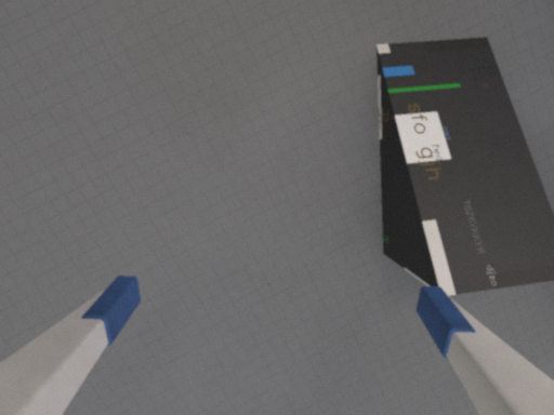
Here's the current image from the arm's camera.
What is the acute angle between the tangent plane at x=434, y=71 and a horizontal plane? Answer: 26 degrees
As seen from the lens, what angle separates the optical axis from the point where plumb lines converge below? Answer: 12 degrees
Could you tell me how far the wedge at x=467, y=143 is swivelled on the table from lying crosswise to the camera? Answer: 85 degrees
